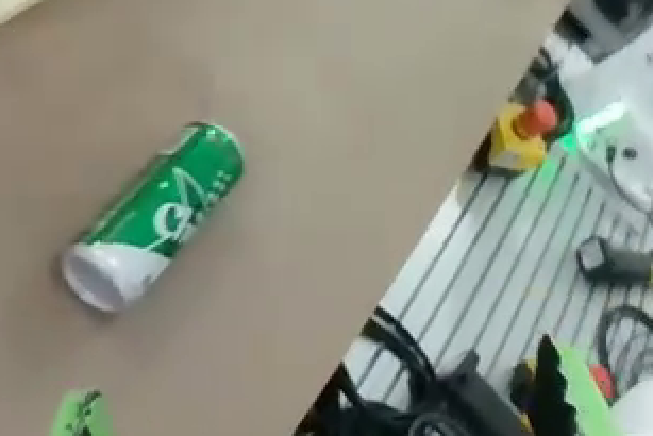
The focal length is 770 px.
Would a gripper starting at the left edge of the image have less or more risk of hitting the green drink can at column 120, row 256 than one at the right edge?
=> more
Suppose two copies of the green drink can at column 120, row 256 slid sideways at the same speed in opposite directions. Which way, left or right, is the one that exits the photo last going?
=> right
